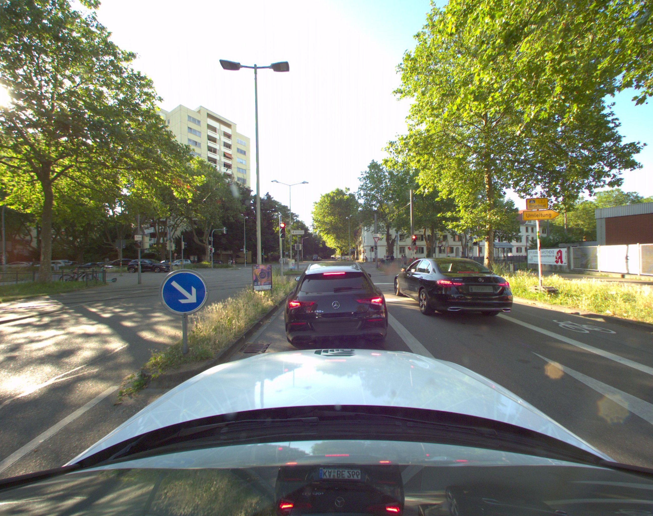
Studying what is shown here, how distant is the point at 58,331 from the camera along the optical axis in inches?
230

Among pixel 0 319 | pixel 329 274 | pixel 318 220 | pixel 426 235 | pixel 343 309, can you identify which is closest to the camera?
pixel 343 309

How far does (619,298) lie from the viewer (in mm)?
6907

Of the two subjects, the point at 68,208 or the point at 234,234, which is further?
the point at 234,234

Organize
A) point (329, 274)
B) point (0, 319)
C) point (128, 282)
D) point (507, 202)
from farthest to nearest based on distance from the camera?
point (507, 202), point (128, 282), point (0, 319), point (329, 274)

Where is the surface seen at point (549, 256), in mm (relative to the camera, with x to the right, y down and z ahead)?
(18078, -93, 19538)

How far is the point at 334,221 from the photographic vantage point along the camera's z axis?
61.6 m

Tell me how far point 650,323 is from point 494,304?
10.2ft

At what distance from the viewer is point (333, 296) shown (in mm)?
3714

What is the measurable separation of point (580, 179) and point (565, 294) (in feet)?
30.3

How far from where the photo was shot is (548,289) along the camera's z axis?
322 inches

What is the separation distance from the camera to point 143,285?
1566cm

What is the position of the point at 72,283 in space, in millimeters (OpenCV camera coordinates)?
(-15085, 1473, 14911)

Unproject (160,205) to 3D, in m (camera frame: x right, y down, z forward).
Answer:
(-12.87, -4.06, 19.33)

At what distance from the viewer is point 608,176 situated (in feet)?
42.6

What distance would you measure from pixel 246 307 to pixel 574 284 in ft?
39.0

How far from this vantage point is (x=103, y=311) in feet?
26.2

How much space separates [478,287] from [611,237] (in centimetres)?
2447

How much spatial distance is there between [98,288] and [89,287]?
1.83 ft

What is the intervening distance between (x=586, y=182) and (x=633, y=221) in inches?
357

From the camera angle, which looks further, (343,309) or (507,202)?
(507,202)

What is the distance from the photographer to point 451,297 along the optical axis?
5.30 metres

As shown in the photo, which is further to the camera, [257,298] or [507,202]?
[507,202]
